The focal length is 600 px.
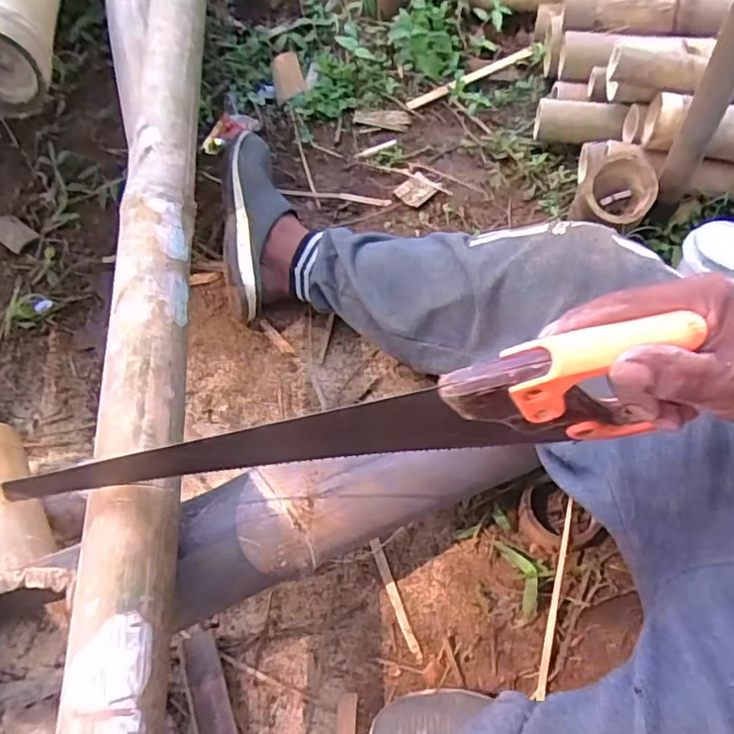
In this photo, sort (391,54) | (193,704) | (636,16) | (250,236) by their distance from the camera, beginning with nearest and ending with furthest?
(193,704)
(250,236)
(636,16)
(391,54)

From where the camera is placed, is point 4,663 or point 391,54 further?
point 391,54

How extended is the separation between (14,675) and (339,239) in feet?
1.703

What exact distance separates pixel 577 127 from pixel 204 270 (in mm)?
565

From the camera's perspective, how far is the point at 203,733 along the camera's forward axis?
20.74 inches

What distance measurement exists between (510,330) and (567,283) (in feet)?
0.235

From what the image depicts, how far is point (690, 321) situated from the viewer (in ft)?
1.005

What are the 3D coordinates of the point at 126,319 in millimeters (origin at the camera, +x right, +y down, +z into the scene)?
(-191, -37, 488)

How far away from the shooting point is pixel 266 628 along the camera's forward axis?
58.2 centimetres

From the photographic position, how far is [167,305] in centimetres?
50.3

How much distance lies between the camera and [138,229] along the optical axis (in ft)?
1.756

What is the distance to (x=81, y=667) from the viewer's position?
361 millimetres

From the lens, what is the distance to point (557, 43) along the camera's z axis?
926 mm

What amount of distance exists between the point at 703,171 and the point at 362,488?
586mm

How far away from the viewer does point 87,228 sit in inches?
35.73

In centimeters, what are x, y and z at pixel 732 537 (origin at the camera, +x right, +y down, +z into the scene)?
(22.2, 10.4, 34.7)

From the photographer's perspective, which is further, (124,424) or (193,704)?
(193,704)

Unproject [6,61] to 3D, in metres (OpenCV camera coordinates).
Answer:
(-0.352, -0.297, 0.621)

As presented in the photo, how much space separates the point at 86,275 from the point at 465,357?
54.7 cm

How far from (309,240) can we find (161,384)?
1.075ft

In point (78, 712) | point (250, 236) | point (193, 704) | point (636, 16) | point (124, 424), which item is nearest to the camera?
point (78, 712)

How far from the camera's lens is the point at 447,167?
90.5 cm

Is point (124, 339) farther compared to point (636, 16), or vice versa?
point (636, 16)
